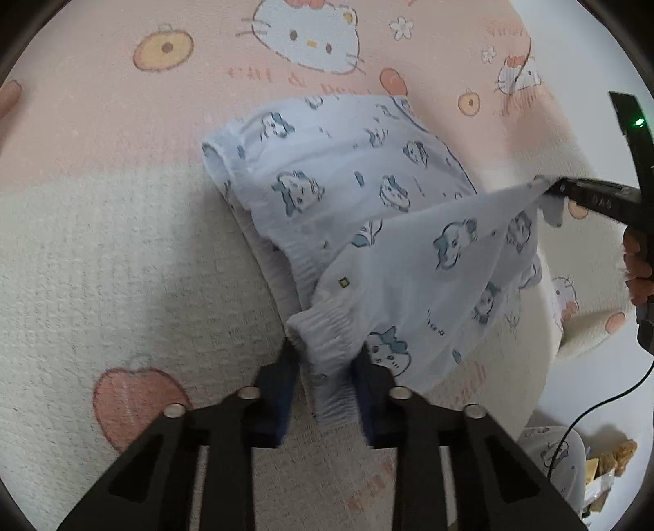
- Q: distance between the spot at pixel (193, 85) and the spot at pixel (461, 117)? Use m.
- 0.488m
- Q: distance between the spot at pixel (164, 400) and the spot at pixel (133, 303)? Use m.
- 0.052m
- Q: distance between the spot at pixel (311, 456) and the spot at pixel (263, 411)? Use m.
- 0.078m
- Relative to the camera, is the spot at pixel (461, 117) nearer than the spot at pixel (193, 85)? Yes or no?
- no
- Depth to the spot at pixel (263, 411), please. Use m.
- 0.067m
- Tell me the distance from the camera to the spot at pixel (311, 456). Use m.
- 0.115m
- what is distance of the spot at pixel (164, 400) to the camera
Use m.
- 0.094m
